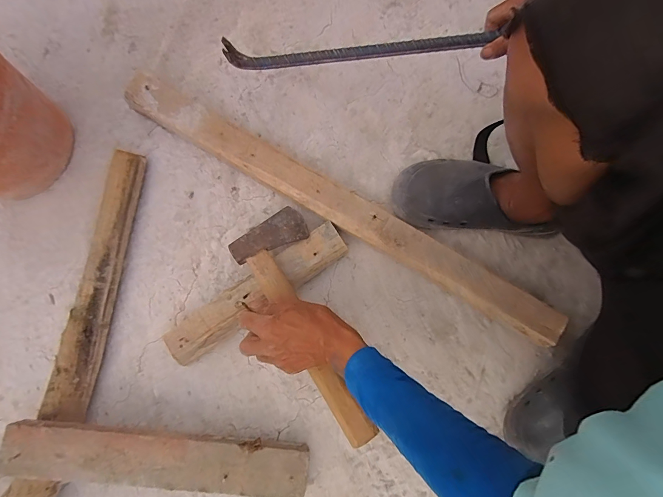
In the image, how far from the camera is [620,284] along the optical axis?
1.285ft

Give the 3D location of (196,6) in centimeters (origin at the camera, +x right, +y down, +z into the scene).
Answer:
(-25.7, -46.2, 66.5)

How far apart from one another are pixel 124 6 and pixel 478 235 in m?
0.772

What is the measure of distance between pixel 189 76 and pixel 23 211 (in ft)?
1.186

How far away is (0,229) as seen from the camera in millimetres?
573

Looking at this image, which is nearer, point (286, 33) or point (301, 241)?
point (301, 241)

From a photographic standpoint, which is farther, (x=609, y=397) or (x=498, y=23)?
(x=498, y=23)

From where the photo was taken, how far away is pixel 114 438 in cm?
45.4

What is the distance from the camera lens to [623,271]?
37.7cm

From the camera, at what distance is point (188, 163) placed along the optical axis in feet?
1.961

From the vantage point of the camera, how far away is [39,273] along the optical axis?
0.559 meters

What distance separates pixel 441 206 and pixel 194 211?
1.309 ft

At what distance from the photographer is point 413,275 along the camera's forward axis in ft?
1.835

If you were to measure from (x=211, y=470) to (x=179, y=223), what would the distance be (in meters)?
0.364

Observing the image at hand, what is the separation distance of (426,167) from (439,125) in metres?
0.114

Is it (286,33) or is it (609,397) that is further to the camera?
(286,33)

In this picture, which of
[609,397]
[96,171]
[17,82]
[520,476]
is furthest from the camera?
[96,171]

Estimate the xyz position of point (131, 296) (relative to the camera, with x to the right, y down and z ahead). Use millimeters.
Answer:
(-317, 76, 552)

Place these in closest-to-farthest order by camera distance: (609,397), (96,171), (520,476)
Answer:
(520,476) → (609,397) → (96,171)

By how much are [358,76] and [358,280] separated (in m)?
0.367

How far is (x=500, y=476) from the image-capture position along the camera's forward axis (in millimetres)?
254

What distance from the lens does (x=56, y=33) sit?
2.126ft

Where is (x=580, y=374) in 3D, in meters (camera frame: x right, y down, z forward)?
(0.299, 0.151, 0.419)
